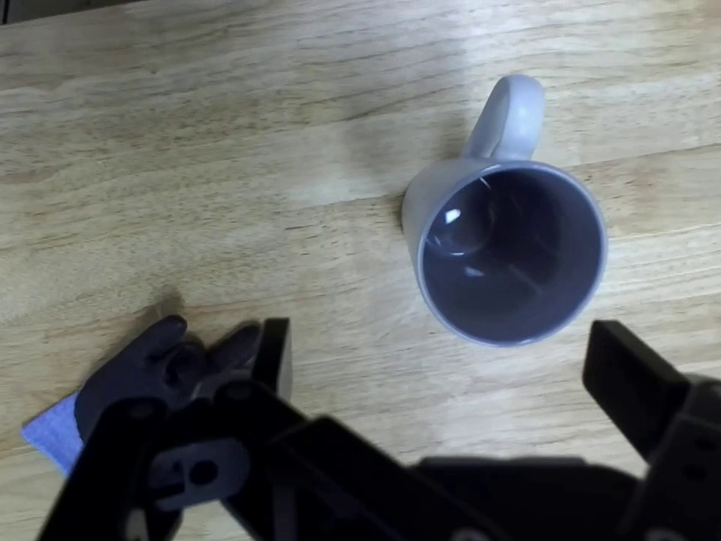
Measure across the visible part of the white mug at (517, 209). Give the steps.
Physical span ≈ 7.7 cm
Opposite edges: (411, 261), (578, 181)
Span in pixels = √((578 - 411)² + (261 - 181)²) = 185 px
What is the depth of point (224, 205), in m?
0.364
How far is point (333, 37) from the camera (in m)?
0.335
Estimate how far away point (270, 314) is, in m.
0.386
